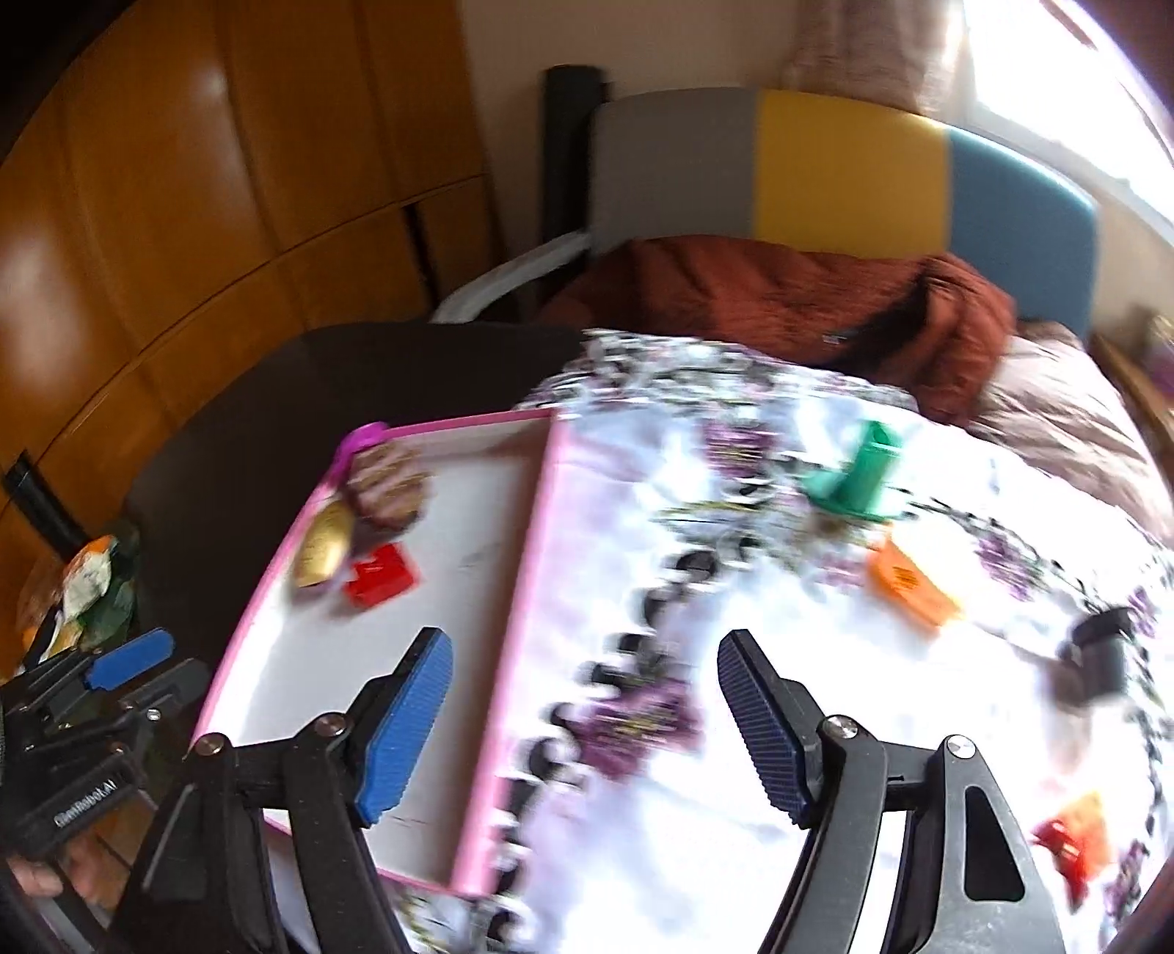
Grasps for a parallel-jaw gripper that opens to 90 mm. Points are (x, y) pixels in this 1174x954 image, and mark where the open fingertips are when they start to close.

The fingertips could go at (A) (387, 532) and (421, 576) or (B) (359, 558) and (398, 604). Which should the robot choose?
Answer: B

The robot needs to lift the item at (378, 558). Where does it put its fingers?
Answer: [[345, 607], [414, 552]]

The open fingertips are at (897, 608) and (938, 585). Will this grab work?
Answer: Yes

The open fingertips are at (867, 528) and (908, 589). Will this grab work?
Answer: No

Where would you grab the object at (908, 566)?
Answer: [[862, 574], [908, 542]]

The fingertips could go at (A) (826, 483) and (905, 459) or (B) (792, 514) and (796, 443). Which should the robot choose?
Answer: A

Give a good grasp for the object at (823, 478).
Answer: [[813, 452], [919, 491]]

